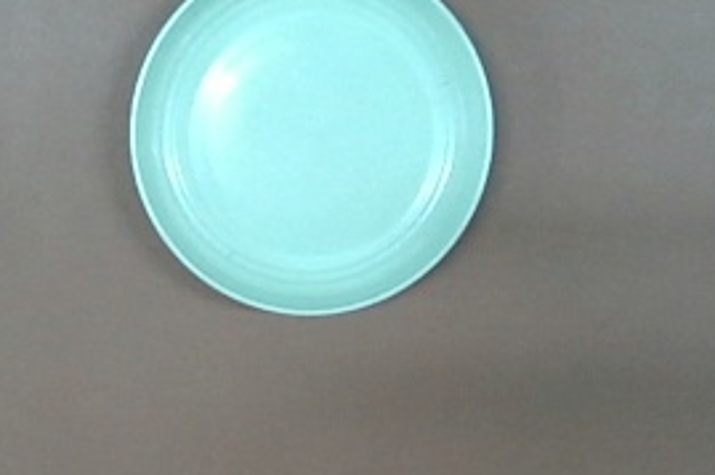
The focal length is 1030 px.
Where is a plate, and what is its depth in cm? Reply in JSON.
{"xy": [309, 115], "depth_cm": 57.9}
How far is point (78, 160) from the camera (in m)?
0.592
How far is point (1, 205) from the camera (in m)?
0.598
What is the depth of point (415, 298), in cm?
60.7
